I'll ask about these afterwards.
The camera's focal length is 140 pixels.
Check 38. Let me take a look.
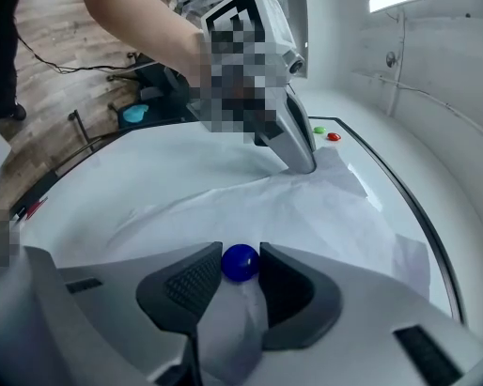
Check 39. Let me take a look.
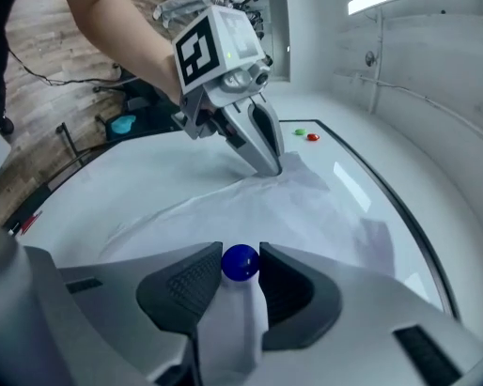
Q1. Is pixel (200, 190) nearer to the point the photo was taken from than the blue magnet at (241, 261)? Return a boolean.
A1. False

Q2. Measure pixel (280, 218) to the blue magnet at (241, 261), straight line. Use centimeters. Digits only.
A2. 6.7

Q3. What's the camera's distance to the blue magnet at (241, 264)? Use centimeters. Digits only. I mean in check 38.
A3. 10.4

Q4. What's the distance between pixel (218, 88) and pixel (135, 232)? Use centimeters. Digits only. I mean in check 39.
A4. 20.2

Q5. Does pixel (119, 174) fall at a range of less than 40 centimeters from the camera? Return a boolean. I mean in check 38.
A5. True

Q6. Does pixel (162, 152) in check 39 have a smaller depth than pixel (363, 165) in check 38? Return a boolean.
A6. False

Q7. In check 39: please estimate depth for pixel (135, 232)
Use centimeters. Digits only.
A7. 16.2

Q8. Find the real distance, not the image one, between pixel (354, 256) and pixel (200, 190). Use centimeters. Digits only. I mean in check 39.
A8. 20.5

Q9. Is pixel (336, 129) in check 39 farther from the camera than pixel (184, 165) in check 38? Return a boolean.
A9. True

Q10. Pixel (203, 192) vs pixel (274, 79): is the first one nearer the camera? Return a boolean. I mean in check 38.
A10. False

